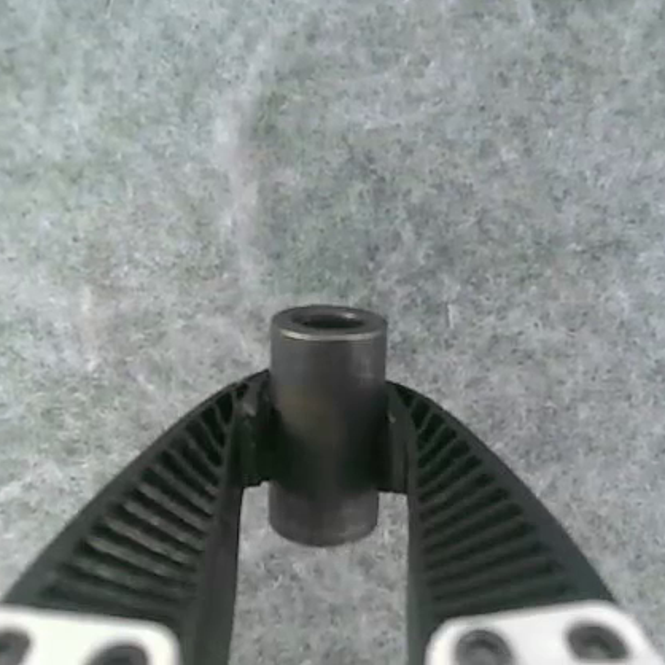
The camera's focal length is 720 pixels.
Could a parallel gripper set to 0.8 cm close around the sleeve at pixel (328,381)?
no
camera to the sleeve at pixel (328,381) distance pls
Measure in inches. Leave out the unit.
4.6
